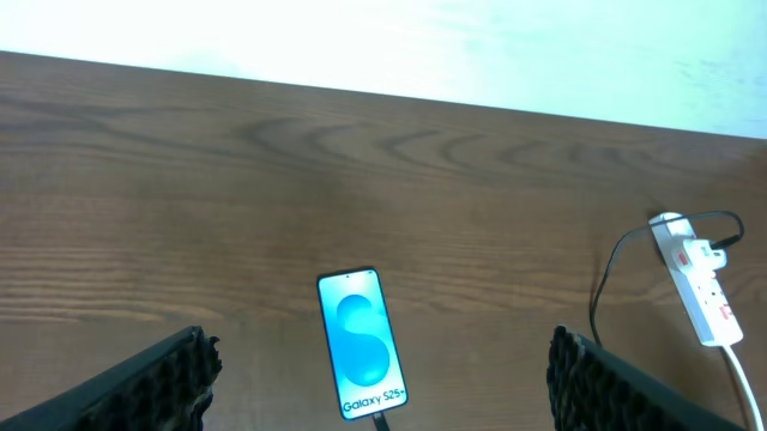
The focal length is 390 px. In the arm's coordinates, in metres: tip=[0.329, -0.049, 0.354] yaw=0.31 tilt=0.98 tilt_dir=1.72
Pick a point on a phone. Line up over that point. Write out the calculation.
Phone: at (368, 377)
Where the gripper would land: (300, 411)
Error right in the picture: about 0.069 m
Error up in the picture: about 0.036 m
Picture right, in the arm's axes = (cos(yaw), sin(yaw)) = (cos(0.31), sin(0.31)) = (0.952, 0.305)
Picture up, in the arm's axes = (-sin(yaw), cos(yaw)) = (-0.305, 0.952)
Move = error right * picture right + error up * picture up = 0.069 * (0.952, 0.305) + 0.036 * (-0.305, 0.952) = (0.055, 0.055) m
Goal = tip + move = (0.329, -0.049) + (0.055, 0.055) = (0.384, 0.006) m
Distance to move = sqrt(0.055^2 + 0.055^2) = 0.078 m
Lined up already (within 0.02 m)? 0.078 >= 0.02, so no
